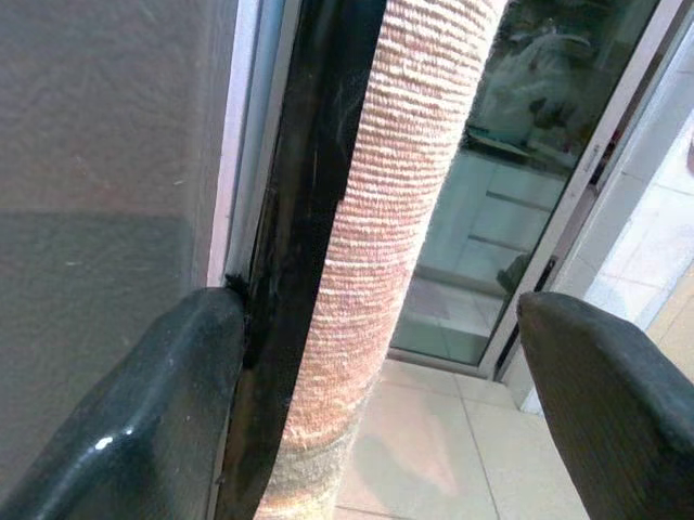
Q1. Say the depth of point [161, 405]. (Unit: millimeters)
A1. The camera is 60 millimetres from point [161, 405].

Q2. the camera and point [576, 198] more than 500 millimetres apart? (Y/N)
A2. Y

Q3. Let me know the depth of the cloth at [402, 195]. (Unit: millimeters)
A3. Maybe 89 millimetres.

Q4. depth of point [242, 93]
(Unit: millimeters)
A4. Estimated at 86 millimetres.

